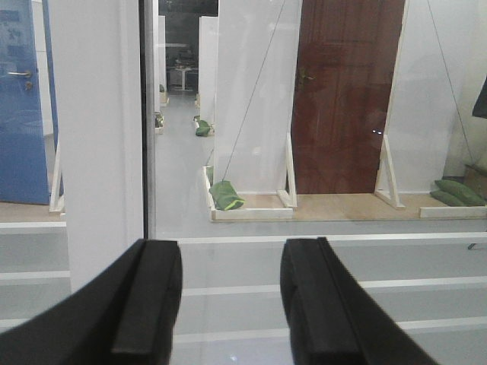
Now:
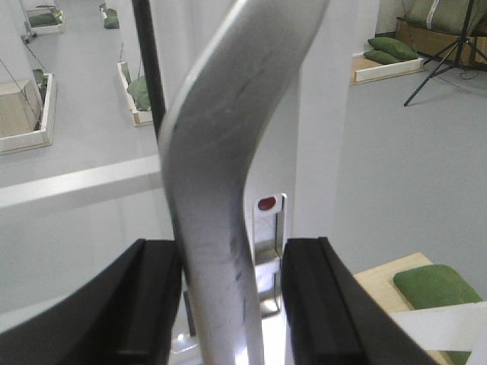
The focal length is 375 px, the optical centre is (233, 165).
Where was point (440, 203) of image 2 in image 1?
out of view
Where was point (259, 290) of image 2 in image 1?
hidden
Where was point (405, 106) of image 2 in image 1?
[468, 249]
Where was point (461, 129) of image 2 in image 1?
out of view
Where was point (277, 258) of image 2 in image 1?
hidden
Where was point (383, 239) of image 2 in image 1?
out of view
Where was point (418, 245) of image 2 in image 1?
out of view
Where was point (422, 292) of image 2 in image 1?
out of view
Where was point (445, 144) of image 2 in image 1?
out of view
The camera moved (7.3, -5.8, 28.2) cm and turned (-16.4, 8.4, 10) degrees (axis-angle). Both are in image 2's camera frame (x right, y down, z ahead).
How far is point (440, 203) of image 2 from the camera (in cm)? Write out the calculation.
Same point in image 1: out of view, so can't triangulate
Depth by eye ≈ 163.2 cm
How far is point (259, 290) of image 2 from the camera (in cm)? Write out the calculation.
Same point in image 1: hidden, so can't triangulate
Depth by eye ≈ 28.9 cm
